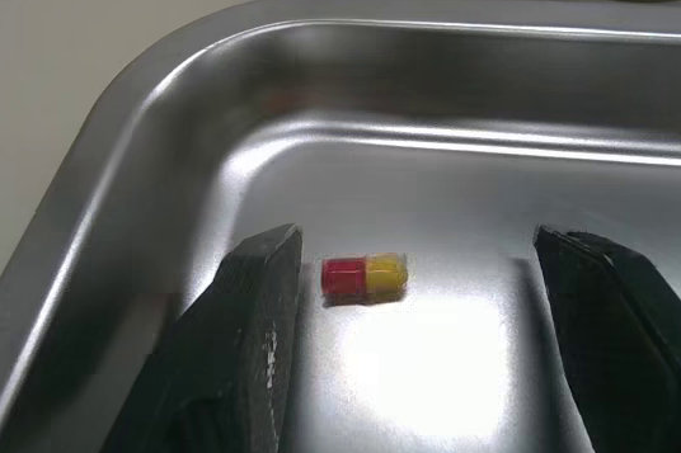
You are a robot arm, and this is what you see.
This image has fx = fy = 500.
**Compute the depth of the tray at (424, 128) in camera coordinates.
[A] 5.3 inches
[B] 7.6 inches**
A

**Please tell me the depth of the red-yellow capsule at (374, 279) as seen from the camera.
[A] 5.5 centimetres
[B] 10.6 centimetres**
B

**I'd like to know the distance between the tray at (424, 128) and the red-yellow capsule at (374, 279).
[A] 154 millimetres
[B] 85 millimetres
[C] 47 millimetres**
C

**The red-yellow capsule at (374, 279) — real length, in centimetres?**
1.8 centimetres.

